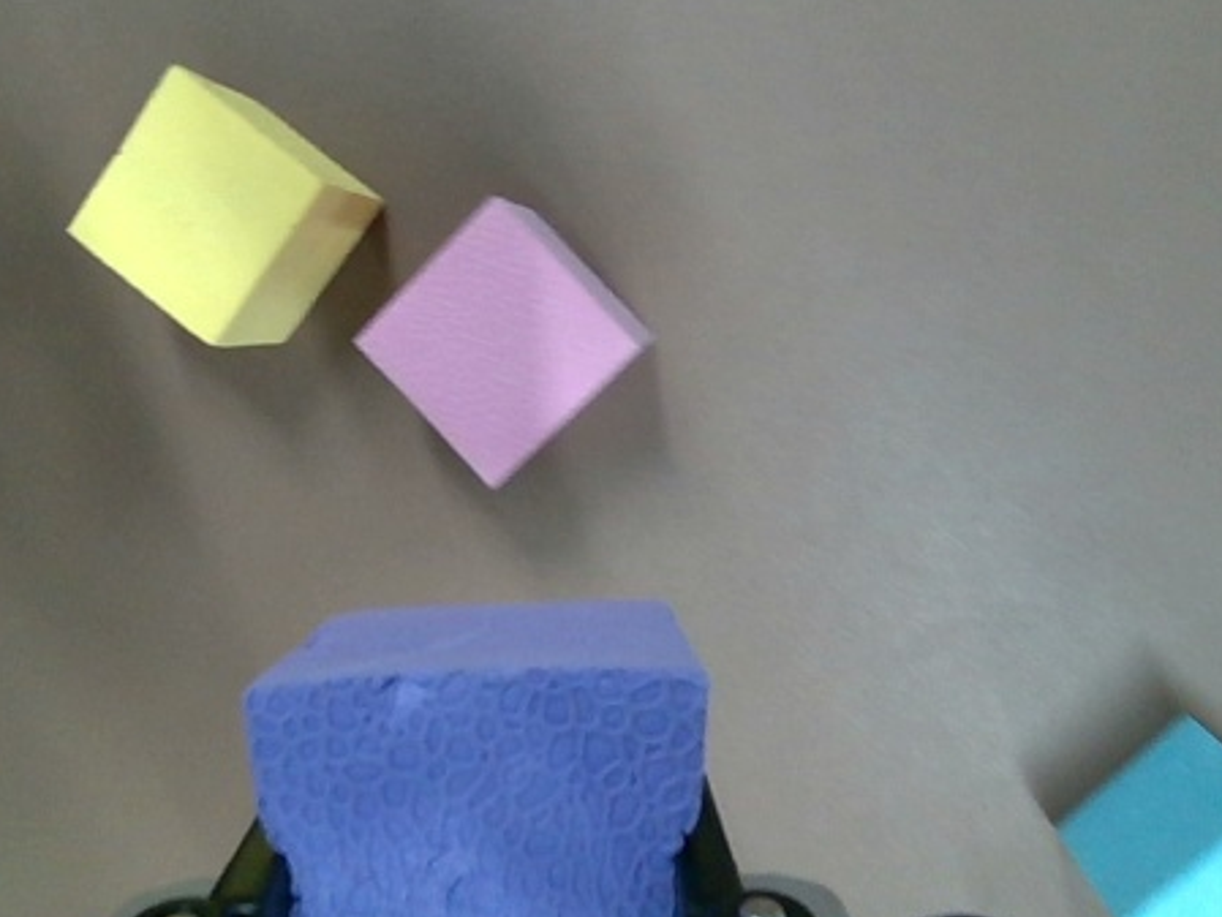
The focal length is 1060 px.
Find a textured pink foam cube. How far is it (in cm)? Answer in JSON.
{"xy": [499, 338], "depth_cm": 30.1}
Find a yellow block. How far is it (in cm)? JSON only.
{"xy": [221, 216], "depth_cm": 31.2}
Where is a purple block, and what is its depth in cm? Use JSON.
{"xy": [483, 774], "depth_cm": 12.9}
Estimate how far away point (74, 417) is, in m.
0.391
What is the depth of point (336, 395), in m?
0.377
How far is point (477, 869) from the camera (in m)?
0.130
